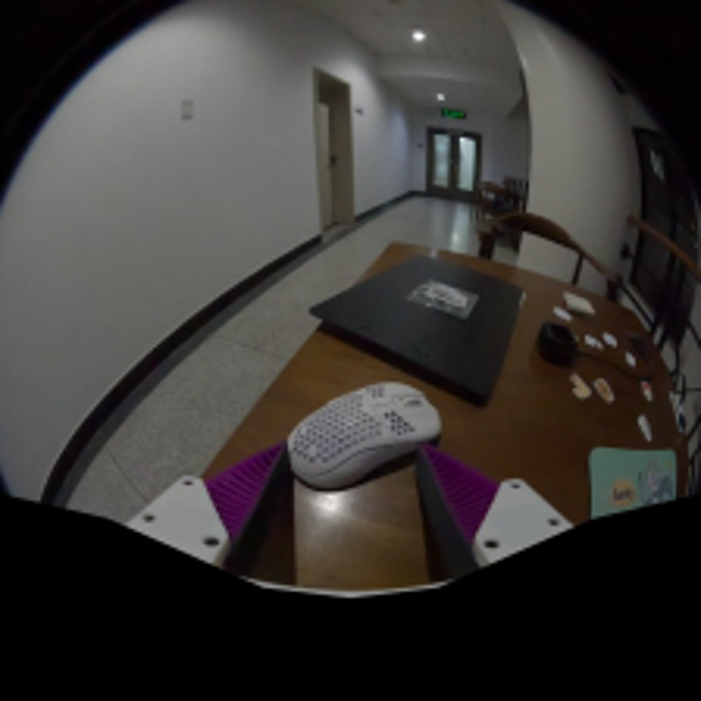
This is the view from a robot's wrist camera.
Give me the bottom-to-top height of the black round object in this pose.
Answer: Around 31 millimeters
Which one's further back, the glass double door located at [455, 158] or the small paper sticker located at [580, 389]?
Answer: The glass double door
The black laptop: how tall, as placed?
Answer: Around 16 millimeters
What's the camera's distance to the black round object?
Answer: Around 262 millimeters
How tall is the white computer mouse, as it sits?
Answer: Around 32 millimeters
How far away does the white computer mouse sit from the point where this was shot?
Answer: Around 188 millimeters
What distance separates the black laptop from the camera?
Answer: Around 320 millimeters
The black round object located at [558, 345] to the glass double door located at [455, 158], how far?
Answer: Around 7066 millimeters
